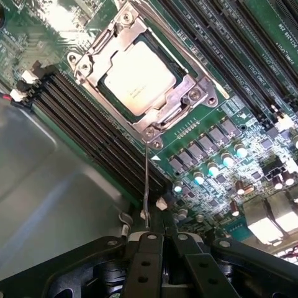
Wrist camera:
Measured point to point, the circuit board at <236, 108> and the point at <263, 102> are 1.8 cm apart.
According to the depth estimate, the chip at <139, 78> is 17.8 cm from the camera.
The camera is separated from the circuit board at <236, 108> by 18.3 cm.
